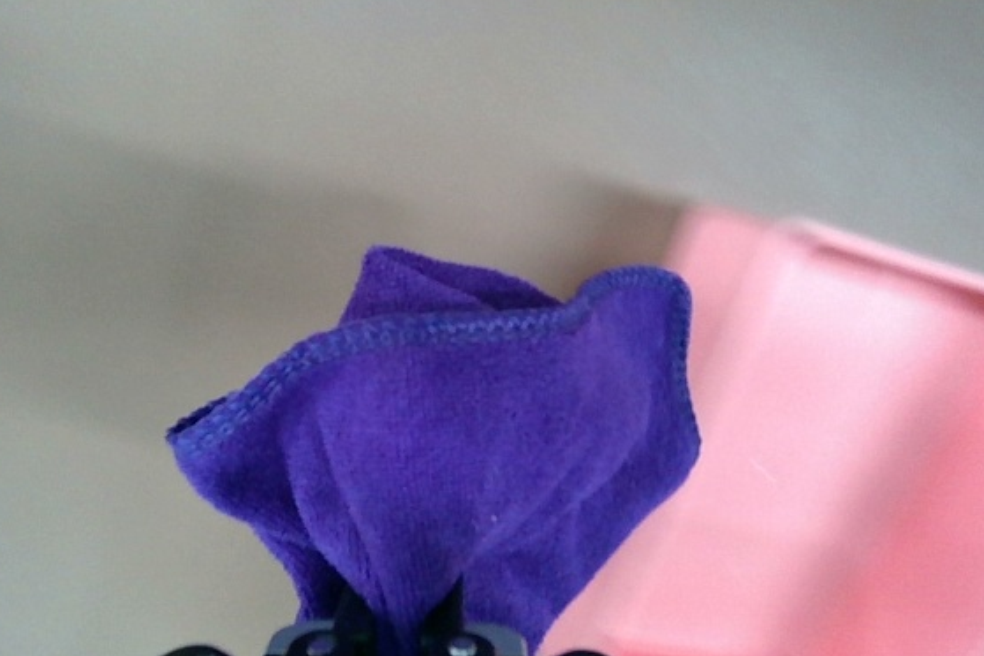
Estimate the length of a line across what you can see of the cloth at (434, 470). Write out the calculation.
Real span ≈ 12.2 cm
Edges: (298, 592), (659, 269)
Apparent span = √((659 - 298)² + (592 - 269)²) = 484 px
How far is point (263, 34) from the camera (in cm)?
31.4
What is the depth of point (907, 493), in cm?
44.9
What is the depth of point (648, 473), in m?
0.170
